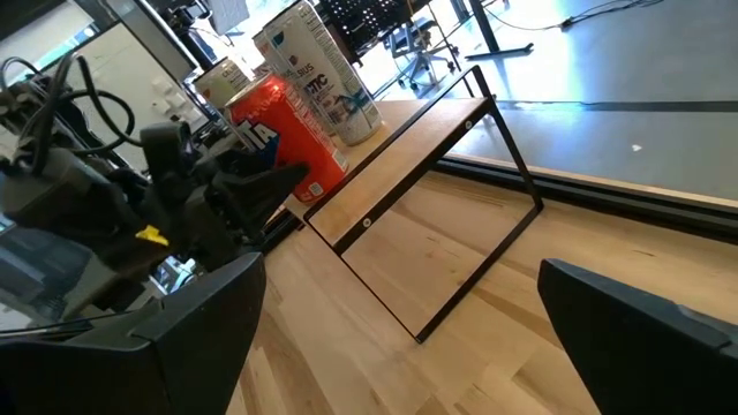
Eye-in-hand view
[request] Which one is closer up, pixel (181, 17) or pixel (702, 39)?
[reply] Pixel (181, 17).
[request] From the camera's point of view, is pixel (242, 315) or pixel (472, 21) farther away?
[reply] Pixel (472, 21).
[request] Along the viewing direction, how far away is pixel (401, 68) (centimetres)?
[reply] About 340.6 cm.
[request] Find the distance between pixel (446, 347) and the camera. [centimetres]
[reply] About 34.9 cm.
